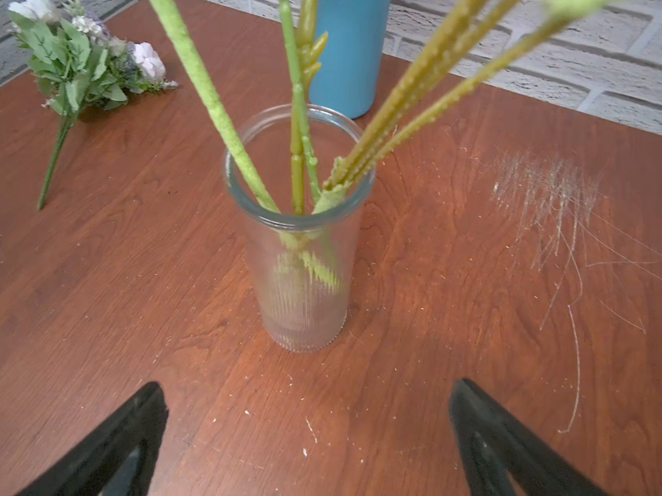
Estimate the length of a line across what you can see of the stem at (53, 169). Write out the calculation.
Real size ~ 12.5 cm
Edges: (42, 208), (69, 115)
Size in the image = sqrt((69 - 42)**2 + (208 - 115)**2) = 97 px
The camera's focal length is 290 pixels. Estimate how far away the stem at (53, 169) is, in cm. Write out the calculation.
Distance from the camera = focal length * real size / size in the image = 290 * 12.5 / 97 = 37.4 cm
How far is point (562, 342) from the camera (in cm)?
27.8
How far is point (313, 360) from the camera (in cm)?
27.3
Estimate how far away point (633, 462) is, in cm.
23.4
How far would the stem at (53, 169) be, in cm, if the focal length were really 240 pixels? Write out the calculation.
Distance from the camera = focal length * real size / size in the image = 240 * 12.5 / 97 = 30.9 cm
